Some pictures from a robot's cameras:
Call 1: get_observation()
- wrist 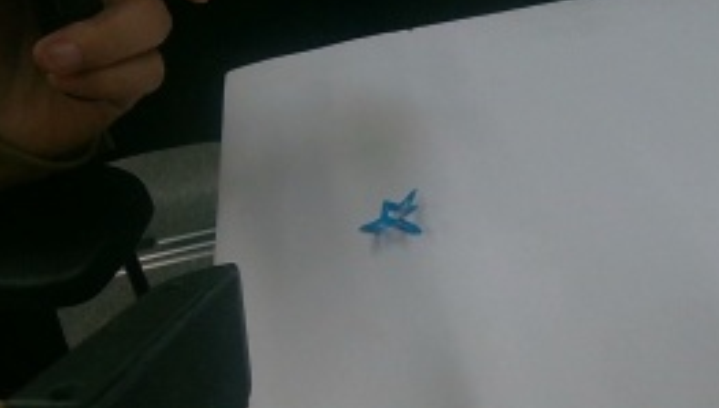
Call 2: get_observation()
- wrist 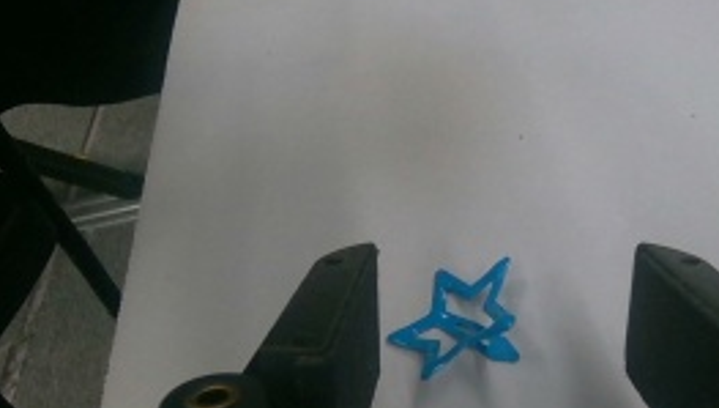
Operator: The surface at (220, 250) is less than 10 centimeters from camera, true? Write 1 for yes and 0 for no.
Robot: 0
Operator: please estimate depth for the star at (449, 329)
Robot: 12.5 centimeters.
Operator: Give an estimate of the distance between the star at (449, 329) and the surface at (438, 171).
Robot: 5.0 centimeters.
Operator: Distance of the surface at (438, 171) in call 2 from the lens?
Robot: 15.9 centimeters.
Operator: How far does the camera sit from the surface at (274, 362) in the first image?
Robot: 22.7 centimeters.
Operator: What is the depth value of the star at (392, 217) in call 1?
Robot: 27.5 centimeters.
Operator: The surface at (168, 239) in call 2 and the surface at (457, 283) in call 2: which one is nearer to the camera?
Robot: The surface at (457, 283) in call 2.
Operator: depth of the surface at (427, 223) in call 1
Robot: 26.8 centimeters.
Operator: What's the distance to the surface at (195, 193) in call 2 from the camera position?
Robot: 17.8 centimeters.
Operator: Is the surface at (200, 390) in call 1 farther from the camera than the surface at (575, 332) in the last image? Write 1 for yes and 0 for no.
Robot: 0
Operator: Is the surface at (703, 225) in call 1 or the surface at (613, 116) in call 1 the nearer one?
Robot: The surface at (703, 225) in call 1.
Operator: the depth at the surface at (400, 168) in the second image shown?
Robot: 16.3 centimeters.
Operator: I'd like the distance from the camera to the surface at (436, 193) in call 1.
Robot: 28.3 centimeters.
